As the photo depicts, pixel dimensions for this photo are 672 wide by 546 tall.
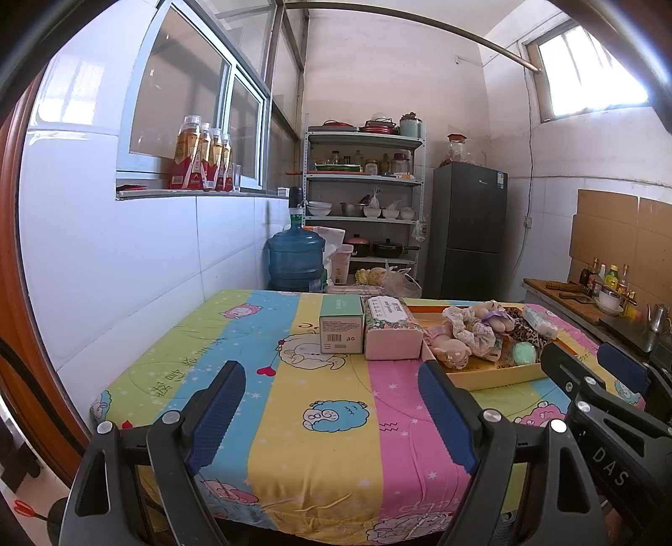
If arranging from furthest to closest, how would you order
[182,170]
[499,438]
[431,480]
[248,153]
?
[248,153]
[182,170]
[431,480]
[499,438]

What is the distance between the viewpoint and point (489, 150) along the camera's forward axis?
204.9 centimetres

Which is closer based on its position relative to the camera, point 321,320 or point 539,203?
point 321,320

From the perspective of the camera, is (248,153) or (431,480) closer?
(431,480)

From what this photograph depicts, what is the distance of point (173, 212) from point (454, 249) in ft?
6.41

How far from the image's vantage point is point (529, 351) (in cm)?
31.1

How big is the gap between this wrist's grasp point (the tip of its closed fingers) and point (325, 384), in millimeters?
208

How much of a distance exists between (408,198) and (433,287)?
2.808 feet

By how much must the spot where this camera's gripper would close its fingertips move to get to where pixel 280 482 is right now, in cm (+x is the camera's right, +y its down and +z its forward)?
(-4.9, 14.0, 5.7)

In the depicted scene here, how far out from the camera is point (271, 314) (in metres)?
0.52

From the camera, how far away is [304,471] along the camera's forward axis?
0.648 feet

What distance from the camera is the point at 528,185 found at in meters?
1.57

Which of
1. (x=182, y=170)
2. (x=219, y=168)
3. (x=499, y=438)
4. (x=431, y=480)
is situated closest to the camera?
(x=499, y=438)

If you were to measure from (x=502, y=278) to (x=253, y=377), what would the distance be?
243.1cm

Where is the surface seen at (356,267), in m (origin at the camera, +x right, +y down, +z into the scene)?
(0.201, -0.222, 2.220)

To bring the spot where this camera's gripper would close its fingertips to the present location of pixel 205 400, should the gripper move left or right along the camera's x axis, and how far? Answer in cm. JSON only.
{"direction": "left", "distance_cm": 4.6}

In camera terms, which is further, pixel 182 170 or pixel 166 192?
pixel 182 170

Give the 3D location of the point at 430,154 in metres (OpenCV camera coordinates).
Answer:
(0.946, -1.351, 2.124)

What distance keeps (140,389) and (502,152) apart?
2.92 metres

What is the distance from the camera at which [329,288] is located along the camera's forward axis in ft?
4.07

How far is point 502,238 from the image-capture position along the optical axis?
180.2 centimetres

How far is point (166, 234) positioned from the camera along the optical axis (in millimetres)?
420

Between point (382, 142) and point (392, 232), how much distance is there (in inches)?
33.37

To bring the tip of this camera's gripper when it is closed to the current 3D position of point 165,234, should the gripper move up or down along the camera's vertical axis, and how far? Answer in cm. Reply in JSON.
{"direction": "up", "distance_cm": 15.0}

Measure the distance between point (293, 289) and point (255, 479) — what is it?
100.9 centimetres

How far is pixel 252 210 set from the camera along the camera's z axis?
92.4cm

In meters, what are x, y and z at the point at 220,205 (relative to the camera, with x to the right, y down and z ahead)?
(-0.318, -0.249, 0.649)
